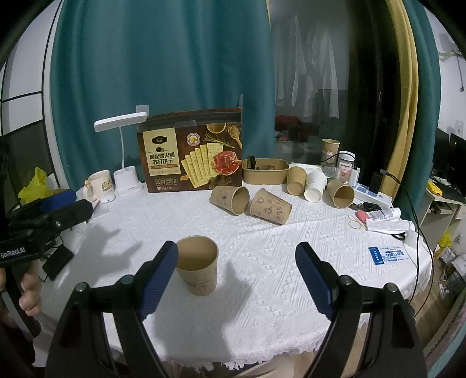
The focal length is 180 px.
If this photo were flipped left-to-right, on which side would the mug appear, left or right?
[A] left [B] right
[B] right
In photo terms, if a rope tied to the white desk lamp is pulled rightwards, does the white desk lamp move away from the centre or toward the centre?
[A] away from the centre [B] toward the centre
[B] toward the centre
